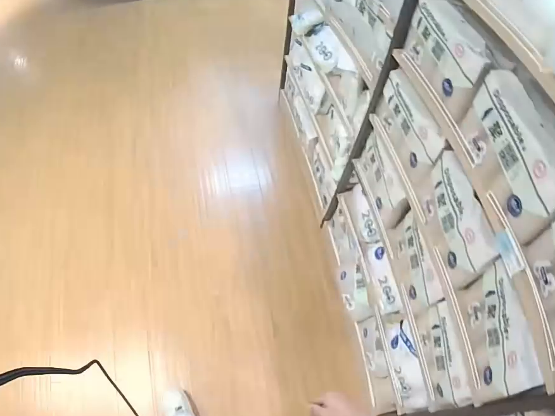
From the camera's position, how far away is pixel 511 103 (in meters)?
0.598

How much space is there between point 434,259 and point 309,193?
1.077m

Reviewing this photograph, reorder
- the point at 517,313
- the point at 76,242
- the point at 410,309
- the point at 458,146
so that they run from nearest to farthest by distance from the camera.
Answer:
1. the point at 517,313
2. the point at 458,146
3. the point at 410,309
4. the point at 76,242

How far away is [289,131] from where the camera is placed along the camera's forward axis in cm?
213.1

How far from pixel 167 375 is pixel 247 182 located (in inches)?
38.87

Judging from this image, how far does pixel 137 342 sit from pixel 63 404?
0.438 meters

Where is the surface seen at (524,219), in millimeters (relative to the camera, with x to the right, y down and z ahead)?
(449, 15, 602)

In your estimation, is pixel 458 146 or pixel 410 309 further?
pixel 410 309

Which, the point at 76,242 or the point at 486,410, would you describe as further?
the point at 76,242

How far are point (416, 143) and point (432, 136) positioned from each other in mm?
78

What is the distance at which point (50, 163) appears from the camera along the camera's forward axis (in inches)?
73.50

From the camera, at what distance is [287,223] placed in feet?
6.064

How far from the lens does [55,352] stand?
144.8 centimetres

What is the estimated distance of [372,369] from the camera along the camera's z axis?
1.303 m

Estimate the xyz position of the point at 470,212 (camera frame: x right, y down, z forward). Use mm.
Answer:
(419, 5, 771)

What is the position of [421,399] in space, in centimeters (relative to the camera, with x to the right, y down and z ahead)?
(42.9, 53.1, 96.8)

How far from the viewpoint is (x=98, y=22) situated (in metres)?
2.514

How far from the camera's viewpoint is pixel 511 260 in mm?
628

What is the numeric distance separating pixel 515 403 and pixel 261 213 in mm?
1428

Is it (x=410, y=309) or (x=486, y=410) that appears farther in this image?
(x=410, y=309)

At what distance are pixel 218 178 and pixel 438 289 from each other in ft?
4.296

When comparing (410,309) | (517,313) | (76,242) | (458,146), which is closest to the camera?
(517,313)

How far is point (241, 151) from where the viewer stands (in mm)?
2007
